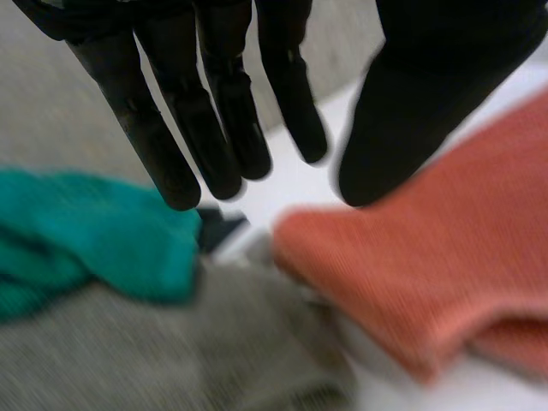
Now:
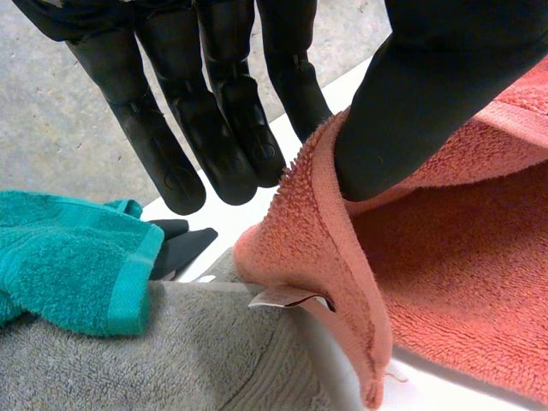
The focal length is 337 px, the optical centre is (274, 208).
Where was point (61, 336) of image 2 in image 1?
[118, 298]
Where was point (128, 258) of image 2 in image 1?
[174, 236]
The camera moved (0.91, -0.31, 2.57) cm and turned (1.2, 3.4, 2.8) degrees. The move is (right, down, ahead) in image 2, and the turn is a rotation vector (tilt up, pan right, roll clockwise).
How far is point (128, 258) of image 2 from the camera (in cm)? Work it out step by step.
In image 1: (174, 236)
Lens distortion: small
Without the rotation = (174, 236) rotated by (-1.2, -3.4, -2.8) degrees = (153, 249)
Disparity in x = 153 - 128 = 25 px
Pixels from centre = 153 - 274 = -121 px
Depth = (focal length * move right - pixels from centre * move ahead) / disparity = (337 * 0.91 - (-121) * 2.57) / 25 = (306.67 - (-310.97)) / 25 = 617.64 / 25 = 24.7 cm
